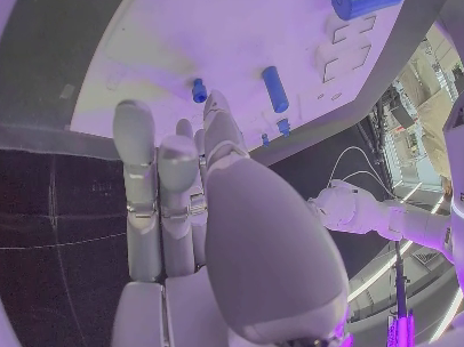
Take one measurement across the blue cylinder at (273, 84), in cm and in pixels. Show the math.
True size ≈ 4.2 cm
Opposite edges: (267, 67), (283, 111)
Apparent size = √((283 - 267)² + (111 - 67)²) = 47 px
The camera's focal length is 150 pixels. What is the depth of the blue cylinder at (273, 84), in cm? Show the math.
Depth = focal length · true size / apparent size = 150 · 4.2 / 47 = 13.4 cm
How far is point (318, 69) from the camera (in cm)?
17.5
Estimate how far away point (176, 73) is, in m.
0.12
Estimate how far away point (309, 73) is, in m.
0.19
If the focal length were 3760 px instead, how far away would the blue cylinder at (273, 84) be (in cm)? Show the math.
Depth = focal length · true size / apparent size = 3760 · 4.2 / 47 = 336.0 cm
